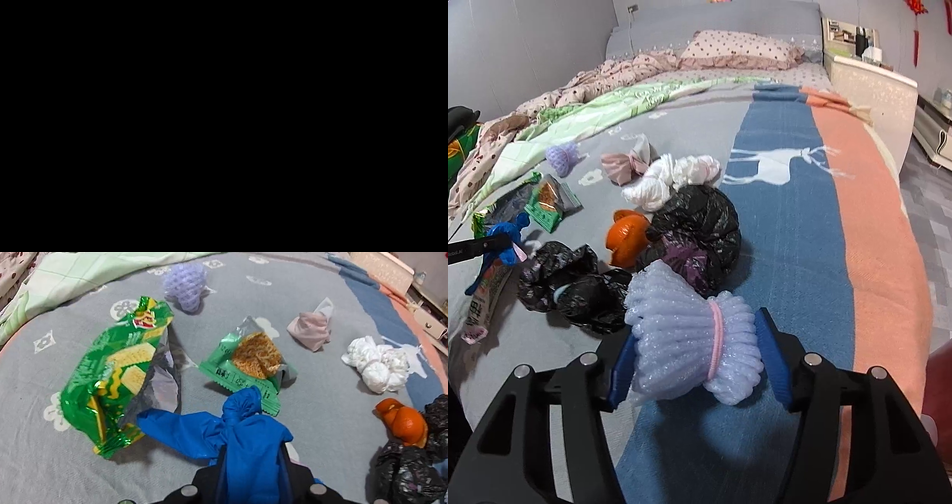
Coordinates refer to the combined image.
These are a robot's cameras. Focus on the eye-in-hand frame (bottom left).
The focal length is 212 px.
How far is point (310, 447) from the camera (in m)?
0.173
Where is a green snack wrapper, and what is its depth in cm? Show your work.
Pixel: (252, 364)
Opposite edges: (221, 340), (279, 391)
Span in pixels = sqrt((279 - 221)**2 + (391 - 340)**2) = 77 px
True span ~ 6.9 cm
Distance = focal length * true span / span in pixels = 212 * 6.9 / 77 = 19.0 cm
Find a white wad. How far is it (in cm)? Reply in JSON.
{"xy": [379, 364], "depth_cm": 22.3}
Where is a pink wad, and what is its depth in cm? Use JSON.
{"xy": [312, 329], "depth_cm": 23.6}
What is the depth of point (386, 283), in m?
0.479
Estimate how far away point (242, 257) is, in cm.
40.2
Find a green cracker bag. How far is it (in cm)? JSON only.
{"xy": [114, 374], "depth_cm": 9.7}
